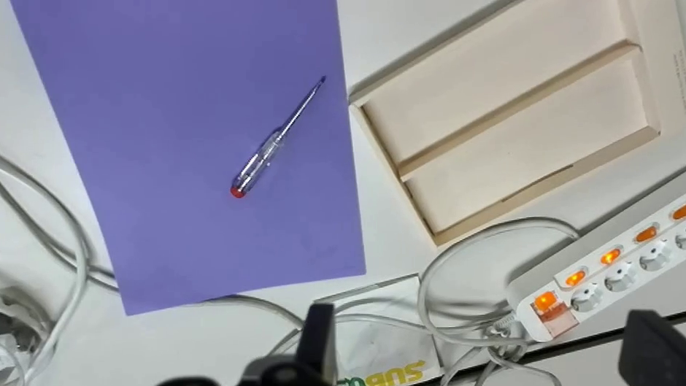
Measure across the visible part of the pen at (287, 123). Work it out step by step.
Physical size ≈ 14.3 cm
Opposite edges: (233, 196), (322, 77)
Size in pixels = sqrt((322 - 233)^2 + (196 - 77)^2) = 149 px
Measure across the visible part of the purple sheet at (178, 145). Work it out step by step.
Physical size ≈ 25.8 cm
Opposite edges: (73, 157), (349, 127)
Size in pixels = sqrt((349 - 73)^2 + (157 - 127)^2) = 278 px
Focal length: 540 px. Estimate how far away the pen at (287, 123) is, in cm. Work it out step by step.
Distance = focal length * physical size / size in pixels = 540 * 14.3 / 149 = 51.8 cm
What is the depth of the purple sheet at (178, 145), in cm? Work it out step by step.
Distance = focal length * physical size / size in pixels = 540 * 25.8 / 278 = 50.1 cm
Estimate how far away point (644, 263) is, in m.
0.58
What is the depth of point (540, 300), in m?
0.59
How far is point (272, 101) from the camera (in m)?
0.49
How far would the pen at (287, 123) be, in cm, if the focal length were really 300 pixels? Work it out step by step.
Distance = focal length * physical size / size in pixels = 300 * 14.3 / 149 = 28.8 cm
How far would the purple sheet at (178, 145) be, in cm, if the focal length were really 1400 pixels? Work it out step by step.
Distance = focal length * physical size / size in pixels = 1400 * 25.8 / 278 = 129.9 cm
